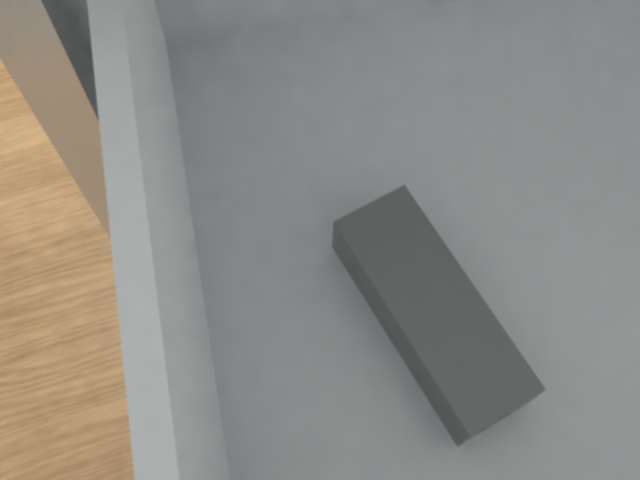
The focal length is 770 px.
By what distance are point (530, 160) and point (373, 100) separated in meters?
0.065

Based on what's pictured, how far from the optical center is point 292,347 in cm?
26.6

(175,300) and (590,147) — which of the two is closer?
(175,300)

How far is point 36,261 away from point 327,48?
0.413 m

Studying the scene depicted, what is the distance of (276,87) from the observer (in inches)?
12.11

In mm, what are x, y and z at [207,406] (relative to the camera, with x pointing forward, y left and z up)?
(218, 32, -47)

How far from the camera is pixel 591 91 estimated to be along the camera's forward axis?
30.8cm

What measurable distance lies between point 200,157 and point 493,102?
0.117 metres

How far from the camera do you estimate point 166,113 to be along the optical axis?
0.256 m

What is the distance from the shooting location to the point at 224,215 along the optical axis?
0.285 meters

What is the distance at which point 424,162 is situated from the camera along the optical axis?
0.295m

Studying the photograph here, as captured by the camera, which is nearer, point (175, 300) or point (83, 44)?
point (175, 300)

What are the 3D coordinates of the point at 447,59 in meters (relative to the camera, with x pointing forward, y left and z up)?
(0.314, -0.052, 0.073)

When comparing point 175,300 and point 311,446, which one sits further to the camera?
point 311,446

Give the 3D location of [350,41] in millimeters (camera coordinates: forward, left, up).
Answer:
(317, -12, 81)

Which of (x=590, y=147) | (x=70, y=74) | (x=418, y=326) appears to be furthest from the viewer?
(x=590, y=147)

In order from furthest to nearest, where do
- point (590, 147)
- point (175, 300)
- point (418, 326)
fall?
point (590, 147) > point (418, 326) > point (175, 300)

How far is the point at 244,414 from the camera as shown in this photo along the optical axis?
25.7 centimetres

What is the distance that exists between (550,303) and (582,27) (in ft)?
0.405

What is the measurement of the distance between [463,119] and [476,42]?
38mm

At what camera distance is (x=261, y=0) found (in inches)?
11.88

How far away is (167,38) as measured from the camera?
0.311m

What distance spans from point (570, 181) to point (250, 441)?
152mm
